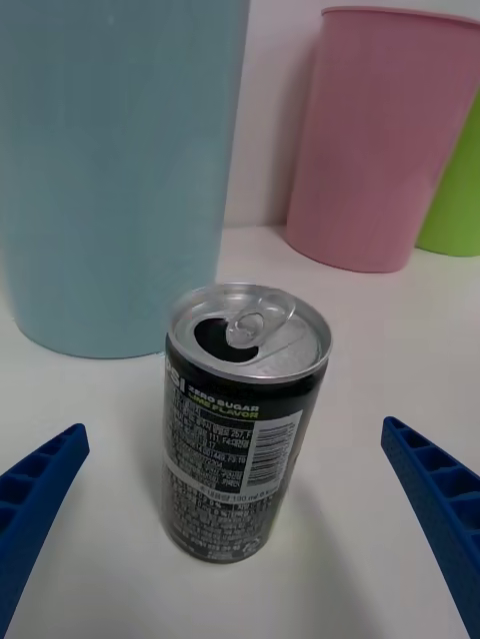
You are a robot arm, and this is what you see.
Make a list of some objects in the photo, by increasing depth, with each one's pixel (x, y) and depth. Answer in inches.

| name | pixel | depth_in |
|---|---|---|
| black soda can | [246, 364] | 4.4 |
| light blue bin | [117, 117] | 7.1 |
| pink bin | [392, 96] | 13.1 |

